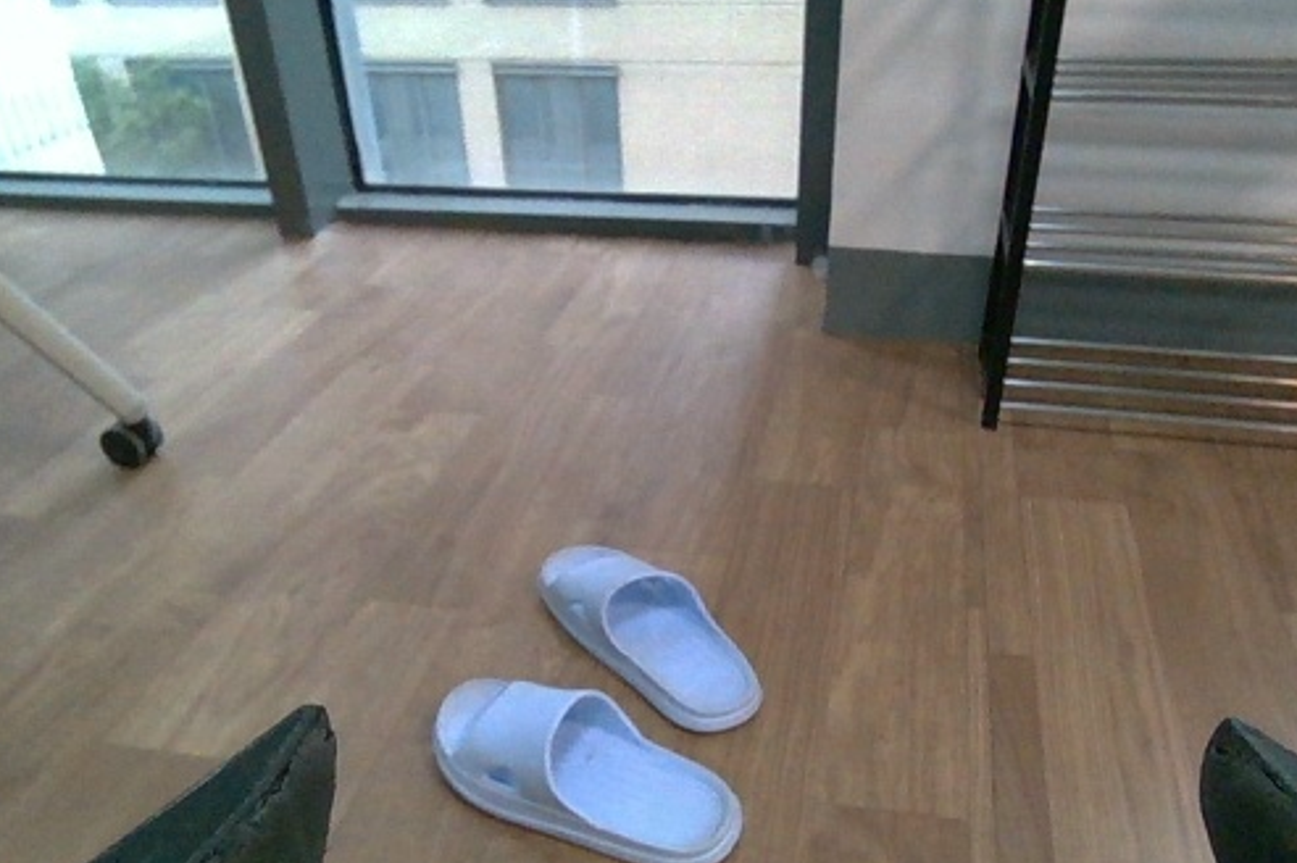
(1) If you cropped inward from the left edge of this photo, which would be cut off first, the black caster wheel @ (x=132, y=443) or the pale blue slide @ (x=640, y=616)?
Solution: the black caster wheel
(2) In a right-to-left scan of the image, is the black caster wheel met after or before the midpoint?
Solution: after
